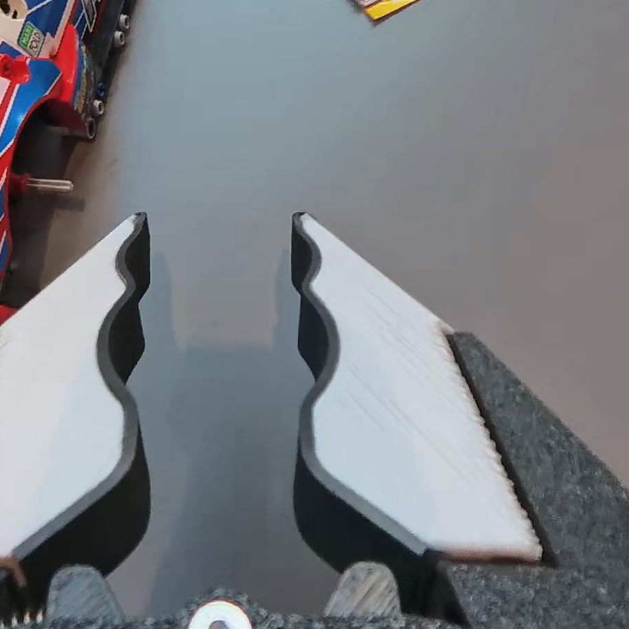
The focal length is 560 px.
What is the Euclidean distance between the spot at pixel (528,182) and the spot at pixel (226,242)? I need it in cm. Approx. 10.2 cm.
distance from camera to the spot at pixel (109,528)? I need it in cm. Approx. 6.8 cm.
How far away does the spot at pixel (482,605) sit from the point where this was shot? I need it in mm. Approx. 63 mm.
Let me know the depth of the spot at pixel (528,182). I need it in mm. Approx. 197 mm.
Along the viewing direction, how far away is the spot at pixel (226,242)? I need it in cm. Approx. 18.7 cm.
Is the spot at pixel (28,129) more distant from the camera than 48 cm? No.
